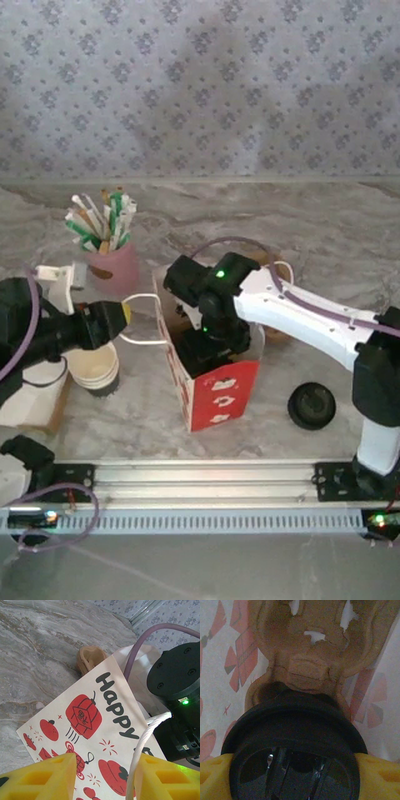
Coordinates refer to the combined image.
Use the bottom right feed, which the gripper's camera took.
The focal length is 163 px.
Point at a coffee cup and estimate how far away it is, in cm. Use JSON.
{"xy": [295, 737], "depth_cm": 6.5}
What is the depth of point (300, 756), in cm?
7.1
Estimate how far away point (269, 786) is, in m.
0.077
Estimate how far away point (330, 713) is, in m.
0.078
